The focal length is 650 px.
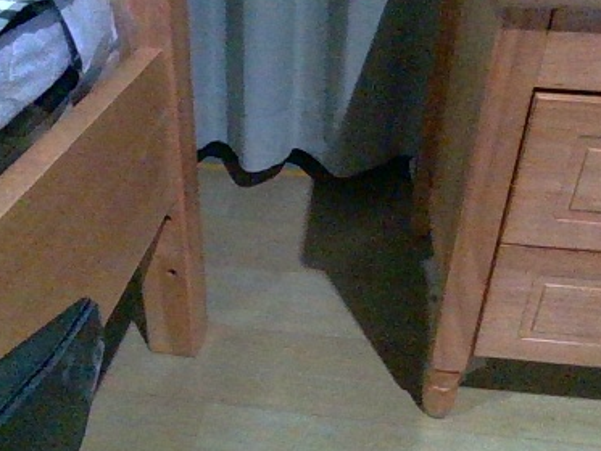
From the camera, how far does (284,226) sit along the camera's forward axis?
3.307ft

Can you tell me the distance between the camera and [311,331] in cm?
81.7

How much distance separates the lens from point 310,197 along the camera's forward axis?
1078mm

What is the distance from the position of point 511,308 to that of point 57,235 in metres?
0.41

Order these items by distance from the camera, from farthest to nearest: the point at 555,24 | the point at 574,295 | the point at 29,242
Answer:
1. the point at 574,295
2. the point at 555,24
3. the point at 29,242

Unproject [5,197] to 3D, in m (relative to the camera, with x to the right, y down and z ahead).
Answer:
(-0.155, -0.015, 0.335)

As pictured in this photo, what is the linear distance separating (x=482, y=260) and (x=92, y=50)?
0.36 meters

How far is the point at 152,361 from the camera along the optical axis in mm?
765

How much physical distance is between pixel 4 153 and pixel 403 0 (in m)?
0.68

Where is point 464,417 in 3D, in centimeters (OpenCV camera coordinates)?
(17.9, 20.9, 70.9)

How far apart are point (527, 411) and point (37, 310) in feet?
1.81

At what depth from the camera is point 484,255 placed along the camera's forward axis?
559mm

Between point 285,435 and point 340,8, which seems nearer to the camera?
point 285,435

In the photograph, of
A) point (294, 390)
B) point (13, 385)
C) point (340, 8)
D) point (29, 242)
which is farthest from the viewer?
point (340, 8)

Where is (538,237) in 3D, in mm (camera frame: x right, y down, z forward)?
(205, 10, 553)

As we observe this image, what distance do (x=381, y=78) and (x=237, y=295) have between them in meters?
0.40

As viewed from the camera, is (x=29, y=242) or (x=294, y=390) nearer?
(x=29, y=242)

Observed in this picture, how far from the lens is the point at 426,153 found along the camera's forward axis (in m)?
0.90

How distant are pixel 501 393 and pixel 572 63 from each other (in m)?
0.41

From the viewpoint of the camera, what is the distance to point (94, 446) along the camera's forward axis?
0.67 meters

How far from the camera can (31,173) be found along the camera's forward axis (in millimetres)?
358

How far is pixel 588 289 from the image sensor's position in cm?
58.0

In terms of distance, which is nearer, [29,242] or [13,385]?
[13,385]
